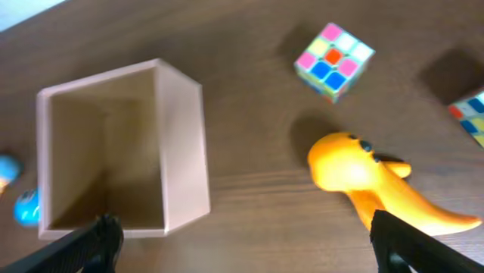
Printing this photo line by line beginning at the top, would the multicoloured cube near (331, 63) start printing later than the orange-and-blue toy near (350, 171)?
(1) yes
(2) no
2
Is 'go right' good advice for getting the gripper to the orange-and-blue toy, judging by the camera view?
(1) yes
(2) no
1
